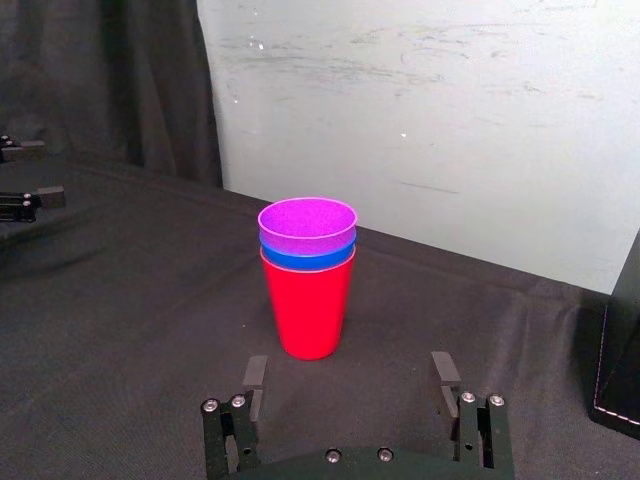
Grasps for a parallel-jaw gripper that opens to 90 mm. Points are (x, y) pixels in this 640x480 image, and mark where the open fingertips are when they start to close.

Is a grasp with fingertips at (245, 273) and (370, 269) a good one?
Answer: Yes

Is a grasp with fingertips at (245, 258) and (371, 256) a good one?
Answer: Yes

